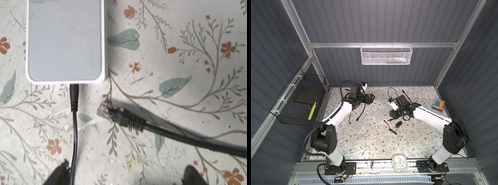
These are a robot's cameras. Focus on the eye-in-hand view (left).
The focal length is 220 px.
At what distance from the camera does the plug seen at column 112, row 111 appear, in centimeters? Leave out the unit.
20.0
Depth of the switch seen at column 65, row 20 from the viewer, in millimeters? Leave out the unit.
187
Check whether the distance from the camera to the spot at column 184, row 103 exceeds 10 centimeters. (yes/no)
yes
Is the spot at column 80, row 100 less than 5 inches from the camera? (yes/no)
no
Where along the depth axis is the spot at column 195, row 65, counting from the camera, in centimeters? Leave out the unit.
20.3
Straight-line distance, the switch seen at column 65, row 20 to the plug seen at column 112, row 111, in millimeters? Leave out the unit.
86
